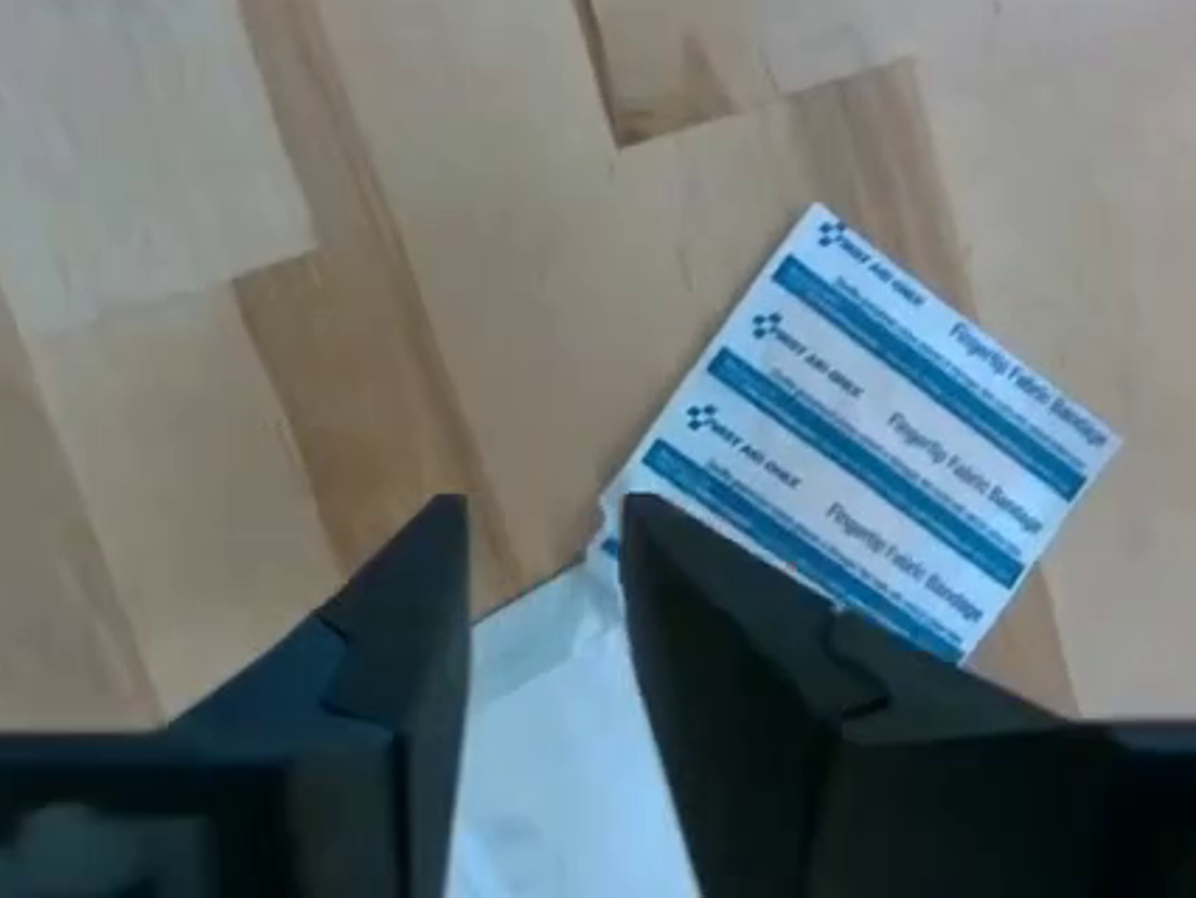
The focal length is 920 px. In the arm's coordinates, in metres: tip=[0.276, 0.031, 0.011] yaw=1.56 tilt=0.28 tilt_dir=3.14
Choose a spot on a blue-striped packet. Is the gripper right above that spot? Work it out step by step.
Blue-striped packet: at (877, 436)
Where the gripper would land: (551, 502)
Error right in the picture ~ 0.048 m
Error up in the picture ~ 0.009 m
Picture right, in the arm's axes = (cos(yaw), sin(yaw)) = (cos(1.56), sin(1.56)) = (0.011, 1.000)
Picture up, in the arm's axes = (-sin(yaw), cos(yaw)) = (-1.000, 0.011)
Move = error right * picture right + error up * picture up = 0.048 * (0.011, 1.000) + 0.009 * (-1.000, 0.011) = (-0.008, 0.048) m
Goal = tip + move = (0.276, 0.031) + (-0.008, 0.048) = (0.268, 0.079) m
Length of the move = sqrt((-0.008)**2 + 0.048**2) = 0.049 m
Lined up (within 0.02 m)? 0.049 >= 0.02, so no
